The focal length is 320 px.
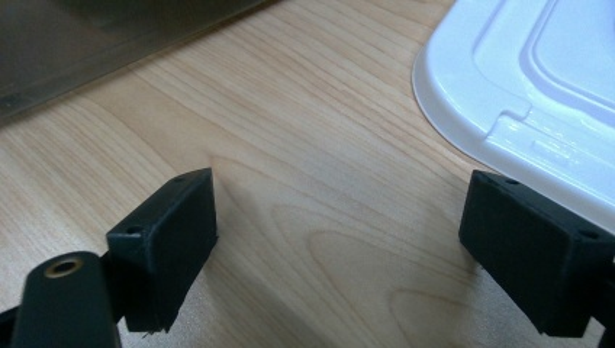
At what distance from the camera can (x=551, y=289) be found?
0.062m

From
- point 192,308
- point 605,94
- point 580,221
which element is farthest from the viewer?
point 605,94

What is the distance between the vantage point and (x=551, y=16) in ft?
0.450

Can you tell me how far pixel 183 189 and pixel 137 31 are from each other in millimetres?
113

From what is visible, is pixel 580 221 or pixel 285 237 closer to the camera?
pixel 580 221

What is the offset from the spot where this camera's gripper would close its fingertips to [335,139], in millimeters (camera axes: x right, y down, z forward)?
(2, -19, 6)

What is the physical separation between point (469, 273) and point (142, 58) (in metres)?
0.153

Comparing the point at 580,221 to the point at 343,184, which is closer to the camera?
the point at 580,221

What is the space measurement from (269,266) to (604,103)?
0.132 m

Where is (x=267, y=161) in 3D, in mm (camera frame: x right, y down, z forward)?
(-14, -4, 114)

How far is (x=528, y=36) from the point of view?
131 mm

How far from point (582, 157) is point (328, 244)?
0.089 meters

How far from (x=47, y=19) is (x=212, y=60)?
8.9 cm

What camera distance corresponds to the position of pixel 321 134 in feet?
0.392

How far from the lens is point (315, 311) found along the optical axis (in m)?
0.091

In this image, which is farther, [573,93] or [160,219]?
[573,93]

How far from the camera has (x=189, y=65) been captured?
13.7 cm

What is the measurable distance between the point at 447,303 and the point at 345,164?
54mm

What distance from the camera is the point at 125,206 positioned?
106 mm

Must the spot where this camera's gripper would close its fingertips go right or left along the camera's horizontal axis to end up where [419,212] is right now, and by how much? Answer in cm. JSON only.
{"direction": "right", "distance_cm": 2.9}

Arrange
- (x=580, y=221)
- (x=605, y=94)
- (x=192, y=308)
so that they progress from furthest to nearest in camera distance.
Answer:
(x=605, y=94) → (x=192, y=308) → (x=580, y=221)

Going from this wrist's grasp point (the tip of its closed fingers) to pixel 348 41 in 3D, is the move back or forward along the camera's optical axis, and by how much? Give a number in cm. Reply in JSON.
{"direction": "forward", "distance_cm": 3.1}

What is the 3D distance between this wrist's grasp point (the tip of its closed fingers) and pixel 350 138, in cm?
2.2

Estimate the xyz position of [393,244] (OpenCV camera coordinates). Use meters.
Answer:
(0.027, 0.022, 0.100)

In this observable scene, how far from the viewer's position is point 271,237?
0.101 metres

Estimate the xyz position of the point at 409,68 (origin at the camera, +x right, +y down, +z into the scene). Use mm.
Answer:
(44, -45, 136)

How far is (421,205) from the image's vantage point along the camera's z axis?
4.17 inches
